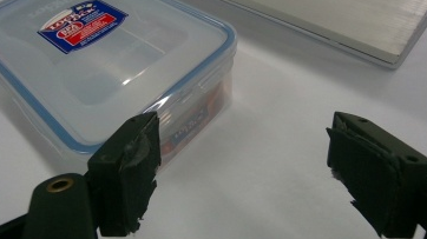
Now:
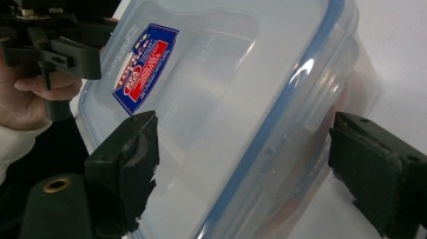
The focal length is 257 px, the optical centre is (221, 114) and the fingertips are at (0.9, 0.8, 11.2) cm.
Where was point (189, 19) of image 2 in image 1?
[138, 12]
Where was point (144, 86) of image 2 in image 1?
[86, 37]
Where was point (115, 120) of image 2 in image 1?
[38, 53]
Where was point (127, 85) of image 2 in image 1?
[63, 31]
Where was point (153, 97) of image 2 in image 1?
[95, 47]
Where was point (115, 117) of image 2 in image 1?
[38, 50]
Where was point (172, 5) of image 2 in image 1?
out of view
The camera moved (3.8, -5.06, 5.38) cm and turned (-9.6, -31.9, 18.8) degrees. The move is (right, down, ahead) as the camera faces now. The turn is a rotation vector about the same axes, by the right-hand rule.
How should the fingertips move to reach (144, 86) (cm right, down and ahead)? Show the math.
Match in image 1: (86, 37)
Lens distortion: small
With the camera's turn undone = (86, 37) rotated by (9.6, 31.9, -18.8) degrees = (213, 24)
Disparity in x = 213 − 144 = 69 px
Pixels from centre = 213 − 221 = -8 px
Depth = (focal length × move right − pixels from centre × move ahead) ÷ disparity = (257 × 3.8 − (-8) × 5.38) ÷ 69 = (976.6 − (-43.04)) ÷ 69 = 1019.64 ÷ 69 = 14.8 cm
Right of the camera = (x − centre x) × depth ÷ focal length = (144 − 221) × 14.8 ÷ 257 = -4.4 cm
Down from the camera = (y − centre y) × depth ÷ focal length = (86 − 114) × 14.8 ÷ 257 = -1.6 cm
Offset = (right, down, depth) − fingertips = (-4.4, -1.6, 14.8) − (0.9, 0.8, 11.2) = (-5.3, -2.4, 3.6) cm
If I closed now, would that point be between the fingertips? no
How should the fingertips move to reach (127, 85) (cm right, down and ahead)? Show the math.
Match in image 1: (63, 31)
Lens distortion: small
With the camera's turn undone = (63, 31) rotated by (9.6, 31.9, -18.8) degrees = (195, 28)
Disparity in x = 195 − 127 = 68 px
Pixels from centre = 195 − 221 = -26 px
Depth = (focal length × move right − pixels from centre × move ahead) ÷ disparity = (257 × 3.8 − (-26) × 5.38) ÷ 68 = (976.6 − (-139.88)) ÷ 68 = 1116.48 ÷ 68 = 16.4 cm
Right of the camera = (x − centre x) × depth ÷ focal length = (127 − 221) × 16.4 ÷ 257 = -6.0 cm
Down from the camera = (y − centre y) × depth ÷ focal length = (85 − 114) × 16.4 ÷ 257 = -1.9 cm
Offset = (right, down, depth) − fingertips = (-6.0, -1.9, 16.4) − (0.9, 0.8, 11.2) = (-6.9, -2.7, 5.2) cm
If I closed now, would that point be between the fingertips? no
